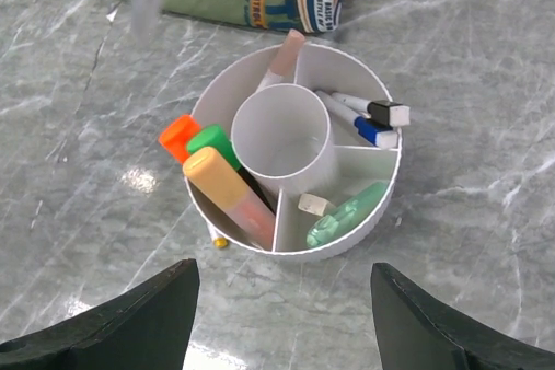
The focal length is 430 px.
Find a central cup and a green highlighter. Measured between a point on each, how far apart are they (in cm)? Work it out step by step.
Central cup: pixel (280, 129), depth ≈ 32.1 cm
Green highlighter: pixel (336, 224), depth ≈ 28.6 cm
Offset in the image plane ≈ 8.0 cm
Depth offset = 32.1 - 28.6 = 3.5 cm
Straight-line distance = √(offset in the image plane² + depth offset²) = √(8.0² + 3.5²) = 8.7 cm
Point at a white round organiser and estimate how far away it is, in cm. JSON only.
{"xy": [326, 69], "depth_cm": 31.0}
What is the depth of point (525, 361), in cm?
6.7
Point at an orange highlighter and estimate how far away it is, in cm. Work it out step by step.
Position in the image: (207, 170)
Edge pixels: (222, 211), (248, 185)
Size in the image = √((248 - 222)² + (211 - 185)²) = 37 px
True size ≈ 2.3 cm
Distance = focal length × true size / size in the image = 430 × 2.3 / 37 = 26.7 cm
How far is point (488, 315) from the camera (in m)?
0.334
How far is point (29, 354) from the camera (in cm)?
6.9
